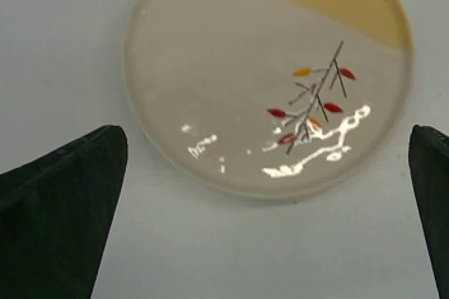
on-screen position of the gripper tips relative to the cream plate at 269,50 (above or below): Below.
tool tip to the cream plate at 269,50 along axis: 18.1 centimeters.
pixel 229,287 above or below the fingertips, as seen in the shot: Below.
